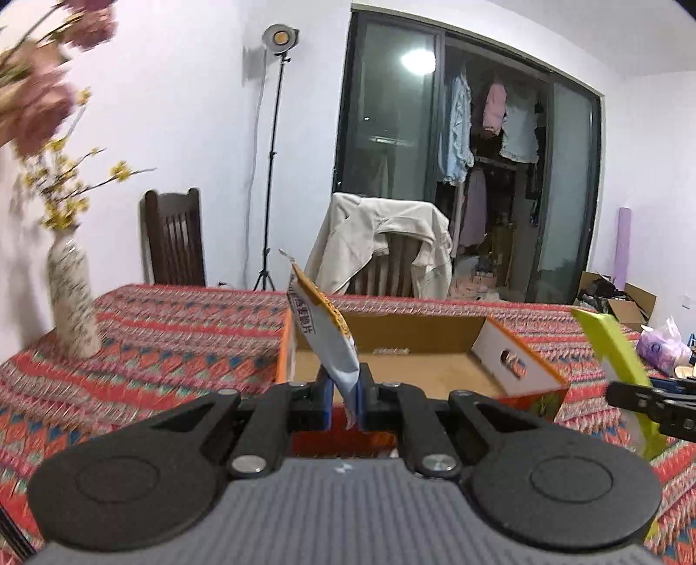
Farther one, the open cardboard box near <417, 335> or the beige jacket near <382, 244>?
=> the beige jacket
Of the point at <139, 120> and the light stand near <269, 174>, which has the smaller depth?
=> the point at <139, 120>
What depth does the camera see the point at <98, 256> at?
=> 0.565 metres
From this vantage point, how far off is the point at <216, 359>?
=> 0.437 metres
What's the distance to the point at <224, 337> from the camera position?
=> 0.506 metres
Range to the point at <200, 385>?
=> 0.371 metres
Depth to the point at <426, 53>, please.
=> 1.811 metres
